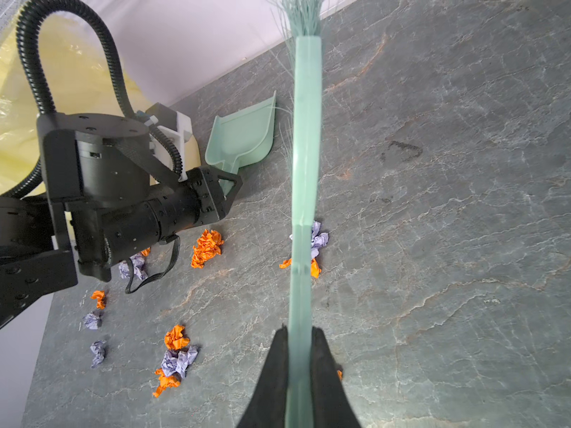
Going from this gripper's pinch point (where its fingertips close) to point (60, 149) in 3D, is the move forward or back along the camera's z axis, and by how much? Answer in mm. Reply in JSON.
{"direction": "forward", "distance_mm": 83}

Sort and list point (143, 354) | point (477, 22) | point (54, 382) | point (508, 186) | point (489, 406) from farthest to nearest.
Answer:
point (54, 382) → point (143, 354) → point (477, 22) → point (508, 186) → point (489, 406)

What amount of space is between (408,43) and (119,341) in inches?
27.27

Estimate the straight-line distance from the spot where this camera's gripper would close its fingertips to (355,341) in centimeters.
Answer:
21.5

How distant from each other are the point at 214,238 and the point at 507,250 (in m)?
0.38

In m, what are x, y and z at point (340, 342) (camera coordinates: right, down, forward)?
(0.066, 0.141, 0.283)

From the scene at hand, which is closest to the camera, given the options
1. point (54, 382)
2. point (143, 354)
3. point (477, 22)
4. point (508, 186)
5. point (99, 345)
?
point (508, 186)

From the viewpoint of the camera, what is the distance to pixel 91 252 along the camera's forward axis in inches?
8.78

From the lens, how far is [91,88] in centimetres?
32.5

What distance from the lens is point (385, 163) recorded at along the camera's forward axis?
0.31 metres

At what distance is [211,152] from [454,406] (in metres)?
0.47

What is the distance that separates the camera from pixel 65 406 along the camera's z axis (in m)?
0.51

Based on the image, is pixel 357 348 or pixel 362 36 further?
pixel 362 36

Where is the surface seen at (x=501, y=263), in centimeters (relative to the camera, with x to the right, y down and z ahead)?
(21.3, 4.6, 22.7)

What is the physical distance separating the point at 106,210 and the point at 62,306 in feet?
1.96

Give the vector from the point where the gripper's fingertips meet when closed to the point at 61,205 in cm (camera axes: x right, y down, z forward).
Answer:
(-17.5, -5.4, 9.7)

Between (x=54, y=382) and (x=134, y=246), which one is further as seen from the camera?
(x=54, y=382)

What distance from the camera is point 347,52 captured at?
0.38 metres

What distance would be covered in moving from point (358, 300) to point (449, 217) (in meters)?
0.14

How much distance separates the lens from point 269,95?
1.472 feet

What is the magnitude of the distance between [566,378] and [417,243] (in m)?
0.15

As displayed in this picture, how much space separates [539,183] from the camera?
227 millimetres

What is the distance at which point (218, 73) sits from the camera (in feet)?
1.84

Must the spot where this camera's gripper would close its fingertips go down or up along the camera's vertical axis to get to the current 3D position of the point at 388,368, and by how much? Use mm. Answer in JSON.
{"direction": "down", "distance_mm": 106}

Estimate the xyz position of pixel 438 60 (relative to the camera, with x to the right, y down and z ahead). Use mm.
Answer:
(206, -192, 306)

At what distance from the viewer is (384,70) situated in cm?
34.2

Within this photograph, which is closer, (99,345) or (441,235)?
(441,235)
